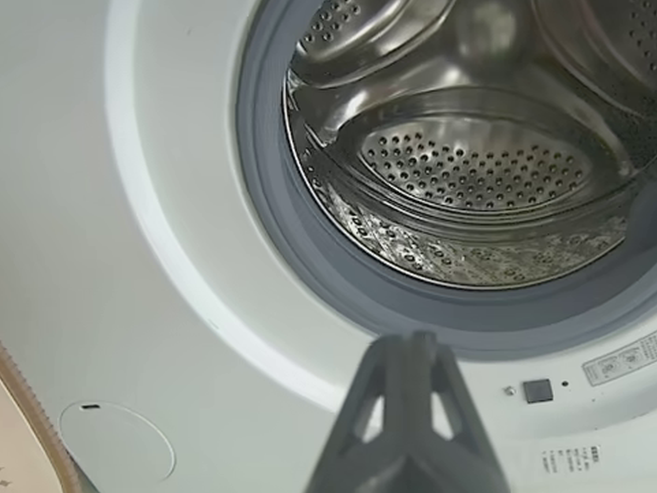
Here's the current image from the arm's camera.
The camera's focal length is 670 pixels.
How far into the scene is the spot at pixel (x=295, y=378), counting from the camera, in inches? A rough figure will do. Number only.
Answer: 22
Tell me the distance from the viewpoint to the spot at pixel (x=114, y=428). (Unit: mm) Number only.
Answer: 626
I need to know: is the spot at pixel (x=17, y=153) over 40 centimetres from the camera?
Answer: Yes
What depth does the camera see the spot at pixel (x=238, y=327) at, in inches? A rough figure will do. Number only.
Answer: 21
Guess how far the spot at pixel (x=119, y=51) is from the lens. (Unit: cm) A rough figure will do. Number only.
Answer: 45
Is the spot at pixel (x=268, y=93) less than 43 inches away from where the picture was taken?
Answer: Yes
